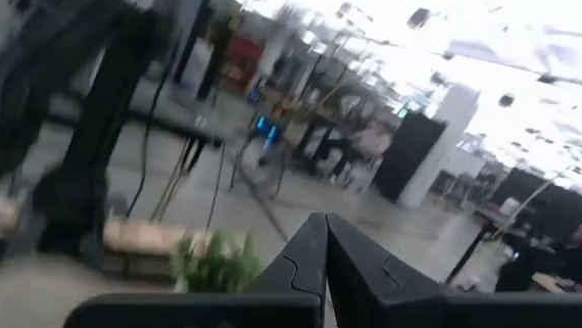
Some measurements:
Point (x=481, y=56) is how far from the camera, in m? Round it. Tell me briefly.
Looks like 4.1 metres.

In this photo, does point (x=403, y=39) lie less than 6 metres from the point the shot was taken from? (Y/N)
Y

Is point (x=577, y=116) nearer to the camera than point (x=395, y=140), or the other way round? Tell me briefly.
point (x=577, y=116)

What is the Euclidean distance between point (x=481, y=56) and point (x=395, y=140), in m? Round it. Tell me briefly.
Around 1.5 metres.

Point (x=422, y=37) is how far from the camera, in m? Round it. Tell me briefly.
Estimated at 4.3 metres.

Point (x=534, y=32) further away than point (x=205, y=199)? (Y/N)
Y

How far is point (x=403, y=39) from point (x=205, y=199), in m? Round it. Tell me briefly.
Best guess: 3.3 metres.

